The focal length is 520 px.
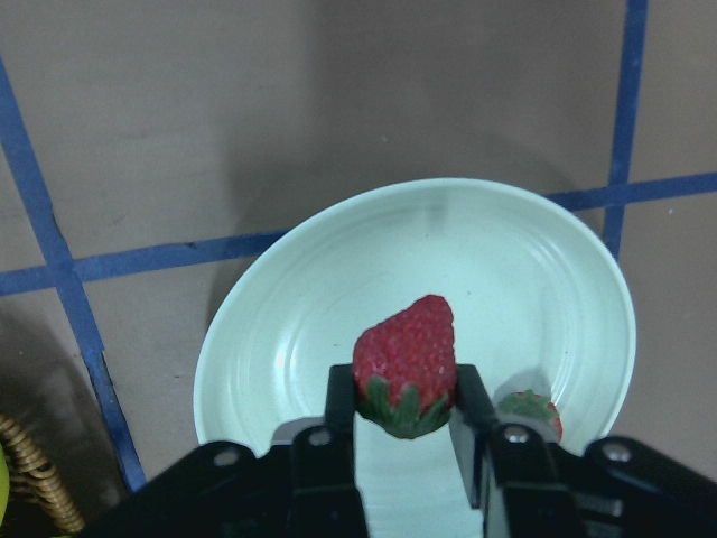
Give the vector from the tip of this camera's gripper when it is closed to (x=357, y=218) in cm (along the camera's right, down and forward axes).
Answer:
(-1.5, -5.7, 4.1)

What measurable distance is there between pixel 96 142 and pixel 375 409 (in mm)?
138

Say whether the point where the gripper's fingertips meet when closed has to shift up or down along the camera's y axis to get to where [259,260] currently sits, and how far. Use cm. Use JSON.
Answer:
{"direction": "up", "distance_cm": 4.1}

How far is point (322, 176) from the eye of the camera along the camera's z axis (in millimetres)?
207

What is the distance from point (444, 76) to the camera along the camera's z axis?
7.91 inches

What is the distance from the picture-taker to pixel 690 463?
1.040 feet

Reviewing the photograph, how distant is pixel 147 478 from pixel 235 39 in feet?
0.659

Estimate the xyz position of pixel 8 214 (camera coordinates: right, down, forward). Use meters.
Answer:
(-0.133, -0.019, 0.193)

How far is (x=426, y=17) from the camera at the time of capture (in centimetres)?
19.2

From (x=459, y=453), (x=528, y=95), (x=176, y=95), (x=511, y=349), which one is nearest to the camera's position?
(x=459, y=453)

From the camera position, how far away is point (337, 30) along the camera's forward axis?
0.188 m

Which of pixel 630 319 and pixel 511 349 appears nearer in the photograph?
pixel 630 319

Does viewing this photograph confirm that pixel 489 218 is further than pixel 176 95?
Yes

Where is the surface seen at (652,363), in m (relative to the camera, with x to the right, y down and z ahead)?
(0.152, 0.051, 0.279)

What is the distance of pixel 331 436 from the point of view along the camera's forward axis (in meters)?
0.112

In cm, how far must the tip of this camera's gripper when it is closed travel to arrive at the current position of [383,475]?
12.5

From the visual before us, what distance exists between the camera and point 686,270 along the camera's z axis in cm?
25.8

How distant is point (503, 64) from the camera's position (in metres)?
0.203

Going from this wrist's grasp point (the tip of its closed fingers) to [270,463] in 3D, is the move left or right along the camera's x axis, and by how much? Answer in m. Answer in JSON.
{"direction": "left", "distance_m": 0.031}

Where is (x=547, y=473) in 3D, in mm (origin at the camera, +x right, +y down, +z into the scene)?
(33, 37, 95)

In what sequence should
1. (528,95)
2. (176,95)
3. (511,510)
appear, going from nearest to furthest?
(511,510)
(176,95)
(528,95)

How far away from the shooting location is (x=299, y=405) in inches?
9.46

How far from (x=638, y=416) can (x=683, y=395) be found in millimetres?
29

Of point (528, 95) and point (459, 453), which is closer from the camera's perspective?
point (459, 453)

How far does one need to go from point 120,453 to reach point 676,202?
282 millimetres
